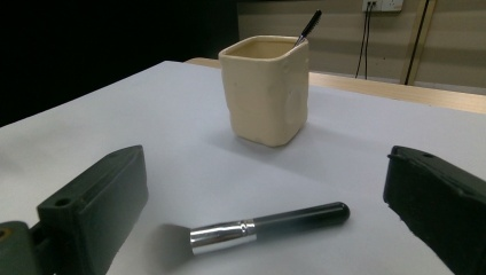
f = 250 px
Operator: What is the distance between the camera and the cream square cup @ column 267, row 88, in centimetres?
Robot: 24.7 centimetres.
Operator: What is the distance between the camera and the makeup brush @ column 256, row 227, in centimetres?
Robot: 19.5 centimetres.
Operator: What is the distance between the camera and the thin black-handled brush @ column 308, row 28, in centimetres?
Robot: 26.3 centimetres.
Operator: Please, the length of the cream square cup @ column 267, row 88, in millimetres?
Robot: 132 millimetres.
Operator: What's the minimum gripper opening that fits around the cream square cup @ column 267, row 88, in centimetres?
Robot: 9.3 centimetres.
